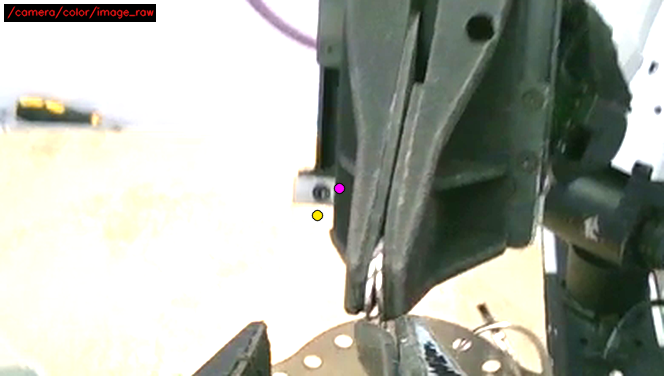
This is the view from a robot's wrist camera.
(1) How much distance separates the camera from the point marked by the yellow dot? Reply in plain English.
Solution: It's about 713 millimetres away.
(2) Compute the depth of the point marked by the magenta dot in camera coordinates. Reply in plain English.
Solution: I'd estimate 220 millimetres.
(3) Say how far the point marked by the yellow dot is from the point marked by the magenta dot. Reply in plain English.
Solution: Estimated: 494 millimetres.
